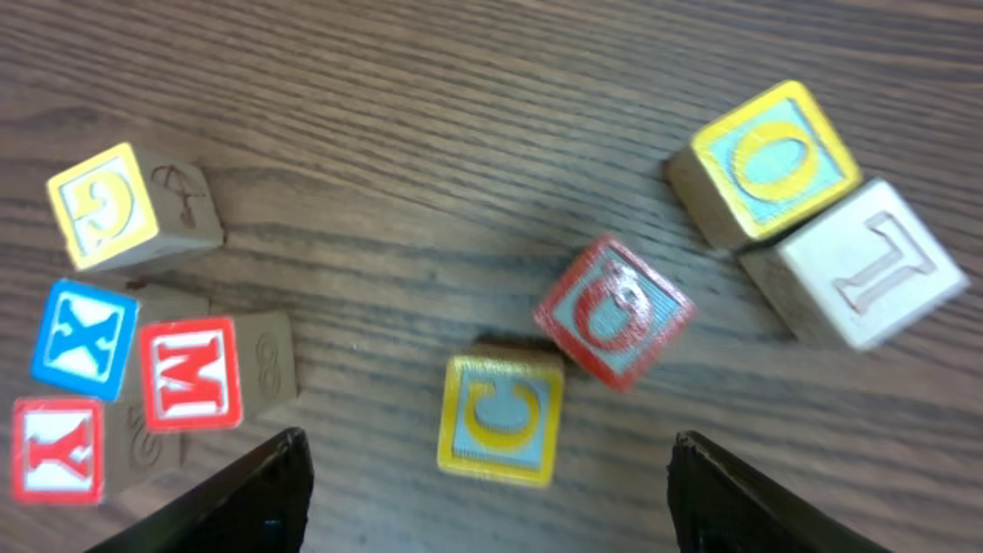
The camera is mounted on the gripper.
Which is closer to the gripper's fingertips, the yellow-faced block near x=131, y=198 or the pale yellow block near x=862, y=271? pale yellow block
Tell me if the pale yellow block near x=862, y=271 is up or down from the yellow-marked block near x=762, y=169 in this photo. down
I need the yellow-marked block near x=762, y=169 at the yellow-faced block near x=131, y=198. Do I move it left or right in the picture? left
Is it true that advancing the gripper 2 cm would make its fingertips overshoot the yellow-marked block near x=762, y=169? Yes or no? No
